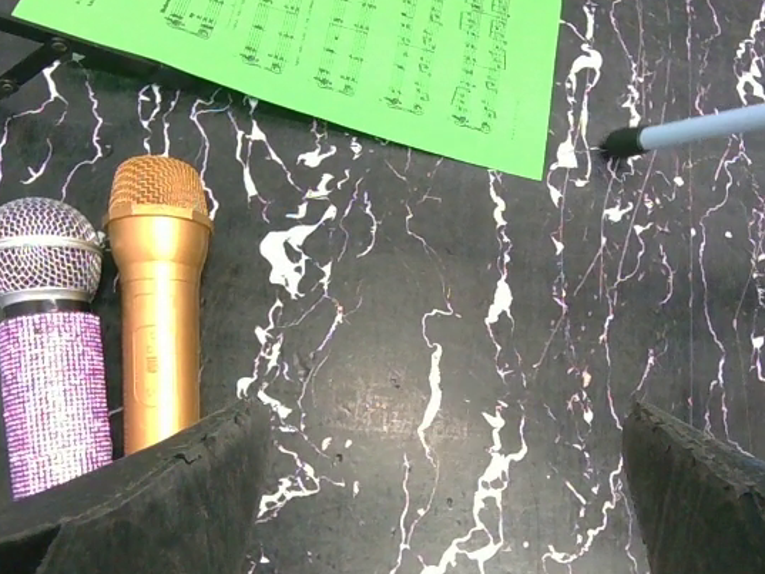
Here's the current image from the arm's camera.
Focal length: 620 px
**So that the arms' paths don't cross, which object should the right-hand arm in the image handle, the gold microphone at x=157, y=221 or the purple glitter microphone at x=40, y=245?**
The gold microphone.

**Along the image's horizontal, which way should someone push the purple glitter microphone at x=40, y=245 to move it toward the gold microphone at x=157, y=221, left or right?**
Right.

